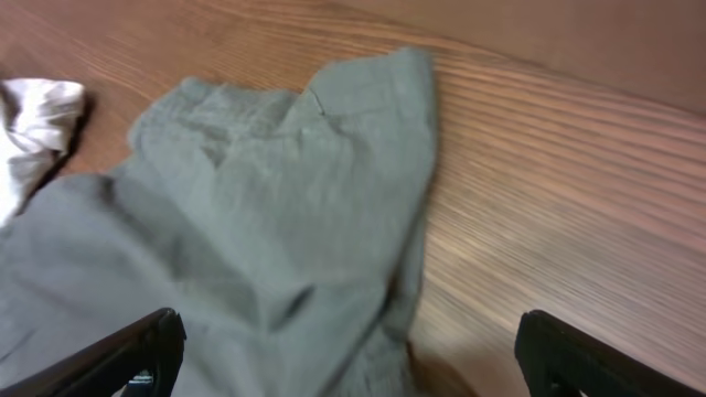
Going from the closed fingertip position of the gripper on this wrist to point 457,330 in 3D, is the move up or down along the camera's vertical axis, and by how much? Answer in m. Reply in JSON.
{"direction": "down", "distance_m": 0.042}

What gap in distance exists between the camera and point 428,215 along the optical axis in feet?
0.76

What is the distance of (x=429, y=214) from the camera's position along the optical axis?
231mm

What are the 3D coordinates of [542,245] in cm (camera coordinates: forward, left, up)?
(20.5, -11.1, -2.8)

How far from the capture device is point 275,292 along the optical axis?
9.75 inches

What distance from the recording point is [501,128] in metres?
0.23

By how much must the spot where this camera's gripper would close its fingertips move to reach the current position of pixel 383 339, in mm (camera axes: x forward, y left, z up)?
(121, -20, -51)

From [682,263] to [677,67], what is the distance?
10.2 cm

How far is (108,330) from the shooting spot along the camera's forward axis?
0.924 feet

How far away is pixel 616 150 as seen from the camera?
0.21m

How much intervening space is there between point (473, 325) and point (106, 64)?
1.506ft

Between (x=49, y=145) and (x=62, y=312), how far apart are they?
0.16 metres

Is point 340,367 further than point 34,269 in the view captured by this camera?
No

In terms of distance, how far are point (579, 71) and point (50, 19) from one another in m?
0.63

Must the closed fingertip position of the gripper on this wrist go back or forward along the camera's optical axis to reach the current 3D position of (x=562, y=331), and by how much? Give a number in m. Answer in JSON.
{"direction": "back", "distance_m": 0.017}

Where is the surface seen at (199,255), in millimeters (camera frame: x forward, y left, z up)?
(278, 117, -45)

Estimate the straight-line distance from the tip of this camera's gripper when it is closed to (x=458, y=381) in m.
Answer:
0.14

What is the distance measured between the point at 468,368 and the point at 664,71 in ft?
0.64

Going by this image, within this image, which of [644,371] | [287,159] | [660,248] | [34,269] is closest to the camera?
[644,371]

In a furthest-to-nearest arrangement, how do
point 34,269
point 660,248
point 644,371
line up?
1. point 34,269
2. point 660,248
3. point 644,371

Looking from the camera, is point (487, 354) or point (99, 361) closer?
point (99, 361)

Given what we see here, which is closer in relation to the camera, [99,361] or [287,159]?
[99,361]

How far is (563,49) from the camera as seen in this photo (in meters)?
0.22

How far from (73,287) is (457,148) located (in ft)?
1.11

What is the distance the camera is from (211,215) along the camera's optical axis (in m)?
0.29

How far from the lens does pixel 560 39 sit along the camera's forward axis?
8.42 inches

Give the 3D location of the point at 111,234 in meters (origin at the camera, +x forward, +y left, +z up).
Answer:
(0.314, 0.210, -0.033)
